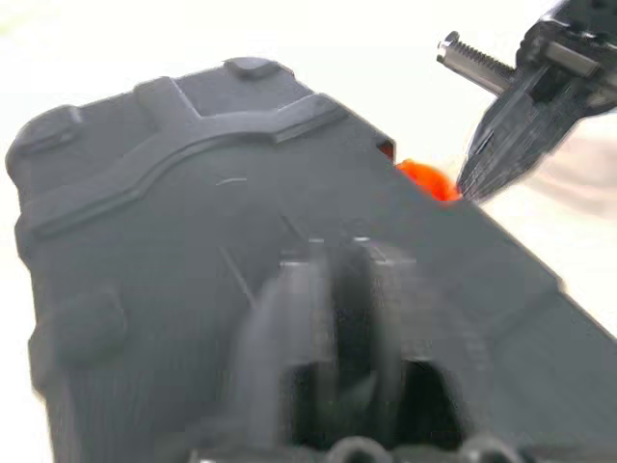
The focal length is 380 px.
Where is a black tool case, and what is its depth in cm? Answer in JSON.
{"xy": [178, 198], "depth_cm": 12.7}
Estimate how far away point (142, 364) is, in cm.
9.6
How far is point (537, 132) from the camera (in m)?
0.151
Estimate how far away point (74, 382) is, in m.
0.094
